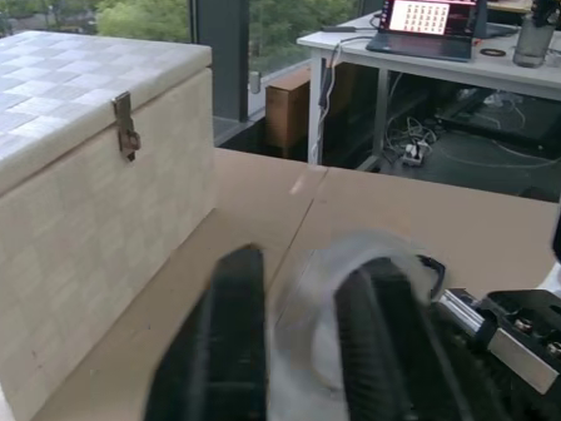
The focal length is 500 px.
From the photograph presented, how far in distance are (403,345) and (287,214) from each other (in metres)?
0.449

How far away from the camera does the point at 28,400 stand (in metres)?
0.291

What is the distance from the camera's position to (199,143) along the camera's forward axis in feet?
1.485

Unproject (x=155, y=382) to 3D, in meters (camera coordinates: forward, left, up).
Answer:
(0.066, 0.017, -0.024)

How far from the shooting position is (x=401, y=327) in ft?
0.239

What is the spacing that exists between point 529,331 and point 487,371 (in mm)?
14

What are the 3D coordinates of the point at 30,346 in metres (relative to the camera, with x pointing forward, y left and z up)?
(0.287, 0.151, -0.082)

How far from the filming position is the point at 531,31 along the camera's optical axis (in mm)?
1387

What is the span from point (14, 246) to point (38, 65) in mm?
186

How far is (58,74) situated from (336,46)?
1293 millimetres

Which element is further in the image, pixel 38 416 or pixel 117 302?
pixel 117 302

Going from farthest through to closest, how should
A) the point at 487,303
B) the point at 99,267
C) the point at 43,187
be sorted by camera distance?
the point at 99,267 → the point at 43,187 → the point at 487,303

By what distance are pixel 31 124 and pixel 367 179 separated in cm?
40.1

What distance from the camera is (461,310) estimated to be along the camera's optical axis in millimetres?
136

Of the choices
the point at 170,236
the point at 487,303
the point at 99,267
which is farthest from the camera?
the point at 170,236

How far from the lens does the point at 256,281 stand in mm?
83

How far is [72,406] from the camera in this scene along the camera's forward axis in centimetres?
30.5

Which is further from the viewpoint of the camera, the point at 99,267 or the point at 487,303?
the point at 99,267

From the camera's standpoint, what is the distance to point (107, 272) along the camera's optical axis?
35.0 cm

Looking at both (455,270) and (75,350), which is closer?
(75,350)

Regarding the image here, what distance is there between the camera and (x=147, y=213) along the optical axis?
38.8cm

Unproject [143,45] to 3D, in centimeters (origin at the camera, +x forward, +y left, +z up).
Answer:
(43.2, 12.0, 14.5)
